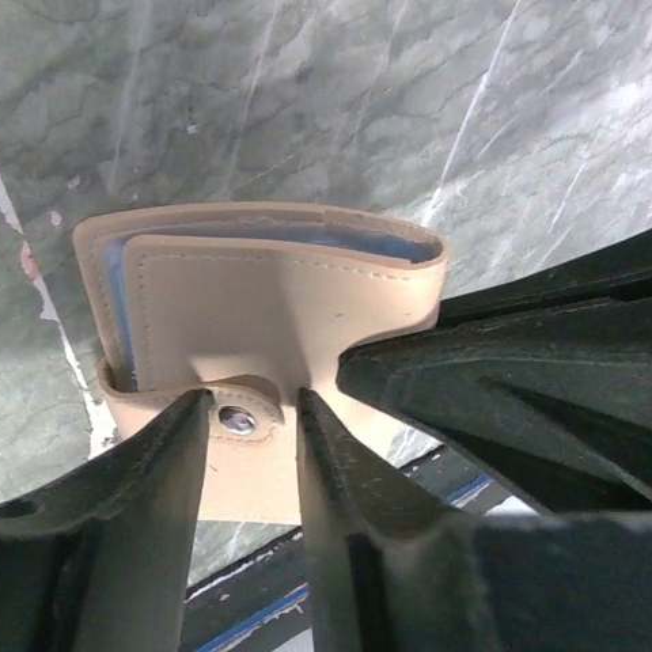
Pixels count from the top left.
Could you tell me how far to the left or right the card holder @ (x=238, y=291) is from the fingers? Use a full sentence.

The left-right offset of the card holder @ (x=238, y=291) with respect to the end effector is 0.1 cm left.

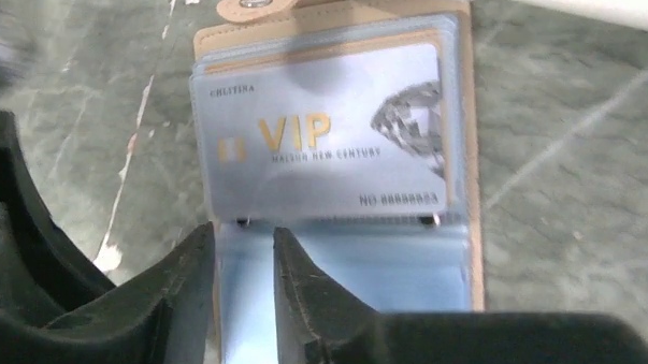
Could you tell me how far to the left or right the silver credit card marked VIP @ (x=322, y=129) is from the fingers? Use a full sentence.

The left-right offset of the silver credit card marked VIP @ (x=322, y=129) with respect to the end effector is 2.7 cm right.

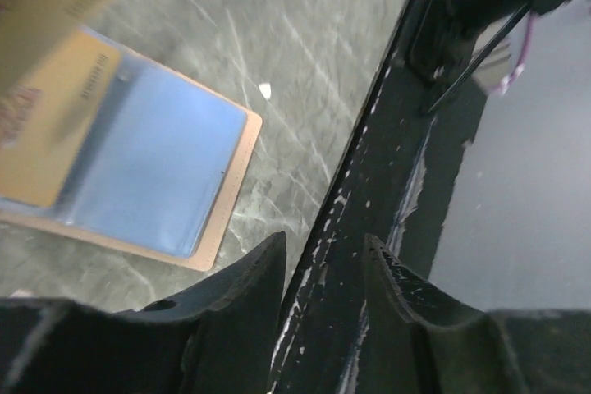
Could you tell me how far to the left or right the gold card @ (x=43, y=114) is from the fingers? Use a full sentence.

The left-right offset of the gold card @ (x=43, y=114) with respect to the end effector is 13.1 cm left.

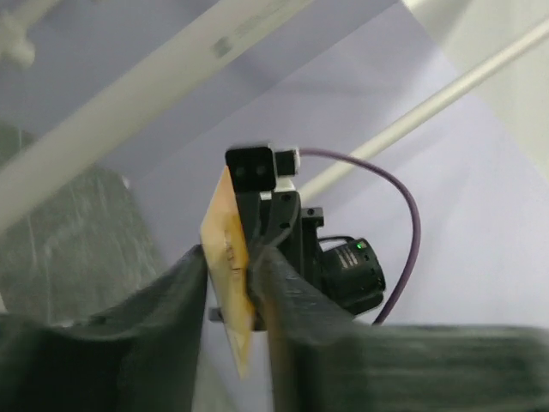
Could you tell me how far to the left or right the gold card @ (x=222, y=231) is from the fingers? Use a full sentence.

The left-right offset of the gold card @ (x=222, y=231) with respect to the end effector is 0.5 cm left.

